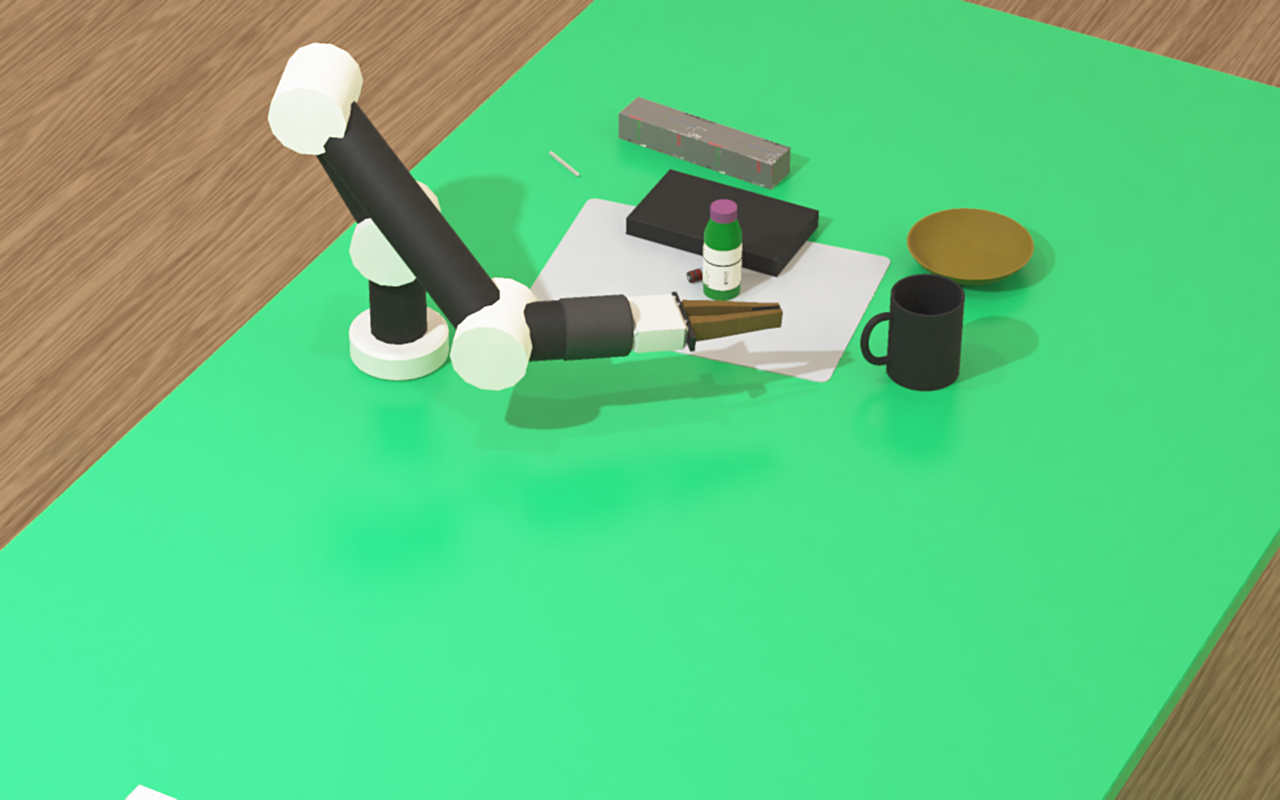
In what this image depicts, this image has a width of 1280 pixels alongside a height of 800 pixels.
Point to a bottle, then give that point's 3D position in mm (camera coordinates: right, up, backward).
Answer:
(722, 252), at (93, 167, -4374)

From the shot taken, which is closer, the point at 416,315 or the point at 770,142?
the point at 416,315

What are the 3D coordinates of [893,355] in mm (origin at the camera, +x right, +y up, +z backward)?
(280, 49, -4276)

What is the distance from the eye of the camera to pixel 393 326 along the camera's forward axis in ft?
14.001

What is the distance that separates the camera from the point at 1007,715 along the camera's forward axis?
3846 millimetres

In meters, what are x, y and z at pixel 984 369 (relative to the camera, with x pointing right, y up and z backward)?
(0.385, 0.034, -4.315)

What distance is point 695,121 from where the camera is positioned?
15.267 ft

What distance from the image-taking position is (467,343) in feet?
13.473

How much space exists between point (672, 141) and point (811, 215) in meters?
0.229

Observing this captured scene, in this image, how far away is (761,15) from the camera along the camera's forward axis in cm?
492.5

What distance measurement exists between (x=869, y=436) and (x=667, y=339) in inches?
9.81

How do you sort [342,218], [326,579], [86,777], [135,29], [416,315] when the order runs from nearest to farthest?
[86,777] → [326,579] → [416,315] → [342,218] → [135,29]

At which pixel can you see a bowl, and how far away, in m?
(970, 245), 4.505 m

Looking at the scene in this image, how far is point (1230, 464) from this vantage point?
4.180m

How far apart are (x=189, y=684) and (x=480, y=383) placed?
0.490 meters

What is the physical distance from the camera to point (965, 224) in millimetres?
4517

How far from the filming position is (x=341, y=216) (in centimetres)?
593.7

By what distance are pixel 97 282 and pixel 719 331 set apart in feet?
6.024

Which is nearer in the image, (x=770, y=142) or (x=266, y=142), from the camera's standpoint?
(x=770, y=142)
